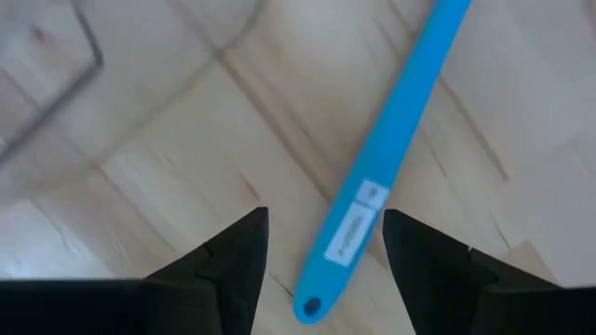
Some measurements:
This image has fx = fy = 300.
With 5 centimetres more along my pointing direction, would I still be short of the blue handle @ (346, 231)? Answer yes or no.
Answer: No.
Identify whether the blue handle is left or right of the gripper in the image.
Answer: Right.
